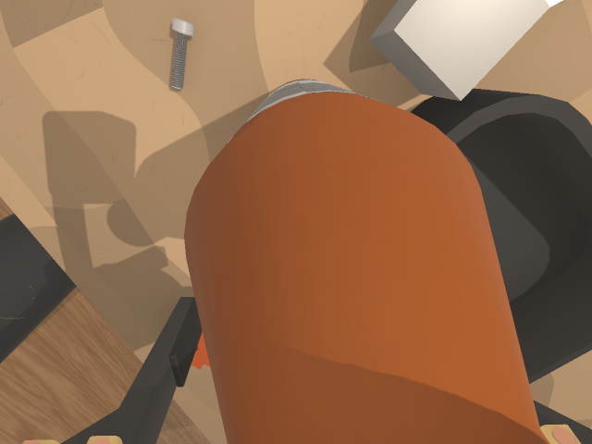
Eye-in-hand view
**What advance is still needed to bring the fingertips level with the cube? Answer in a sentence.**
In the gripper's forward direction, the gap from the tips to the cube measures 36mm.

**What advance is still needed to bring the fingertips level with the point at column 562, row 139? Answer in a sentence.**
In the gripper's forward direction, the gap from the tips to the point at column 562, row 139 measures 37mm.

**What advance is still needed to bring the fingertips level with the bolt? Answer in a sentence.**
In the gripper's forward direction, the gap from the tips to the bolt measures 70mm.

